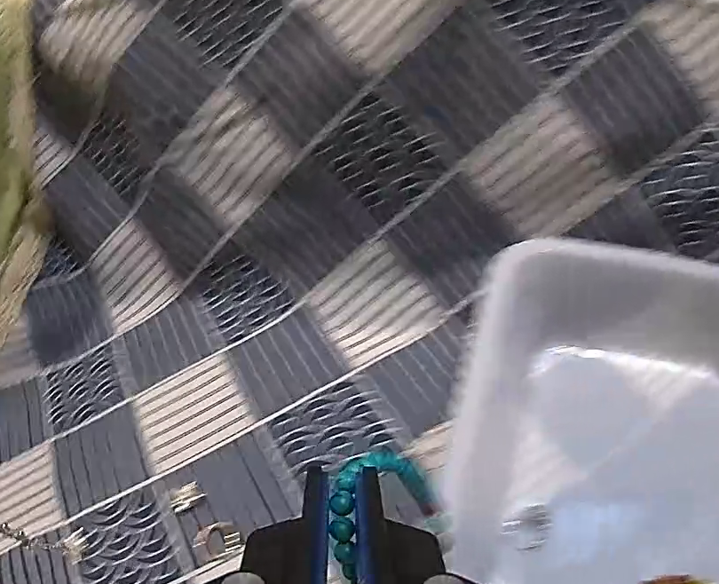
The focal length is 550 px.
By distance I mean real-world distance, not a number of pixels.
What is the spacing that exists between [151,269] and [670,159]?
39.0 centimetres

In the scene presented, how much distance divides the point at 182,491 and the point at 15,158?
0.296m

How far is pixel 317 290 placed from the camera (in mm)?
402

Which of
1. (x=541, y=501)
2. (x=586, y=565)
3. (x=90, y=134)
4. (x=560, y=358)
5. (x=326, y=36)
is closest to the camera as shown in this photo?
(x=586, y=565)

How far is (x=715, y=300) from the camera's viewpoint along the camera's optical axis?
0.305 meters

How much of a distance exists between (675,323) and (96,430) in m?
0.413

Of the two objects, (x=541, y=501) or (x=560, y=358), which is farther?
(x=560, y=358)

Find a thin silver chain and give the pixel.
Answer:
(11, 528)

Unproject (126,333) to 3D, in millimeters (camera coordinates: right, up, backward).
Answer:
(-192, -32, -423)

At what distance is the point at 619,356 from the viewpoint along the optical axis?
346 mm

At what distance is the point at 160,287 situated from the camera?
43.1 centimetres

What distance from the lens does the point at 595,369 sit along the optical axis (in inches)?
13.49

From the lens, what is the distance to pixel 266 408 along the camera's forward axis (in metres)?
0.355

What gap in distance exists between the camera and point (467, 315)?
1.232ft

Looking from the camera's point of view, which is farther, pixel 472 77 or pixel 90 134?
pixel 90 134

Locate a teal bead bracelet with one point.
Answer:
(396, 464)

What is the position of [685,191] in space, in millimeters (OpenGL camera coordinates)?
(201, 66, -292)

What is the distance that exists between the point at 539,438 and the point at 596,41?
0.788 ft

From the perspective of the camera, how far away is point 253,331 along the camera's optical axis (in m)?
0.402

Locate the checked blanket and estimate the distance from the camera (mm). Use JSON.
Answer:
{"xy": [340, 124], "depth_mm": 334}
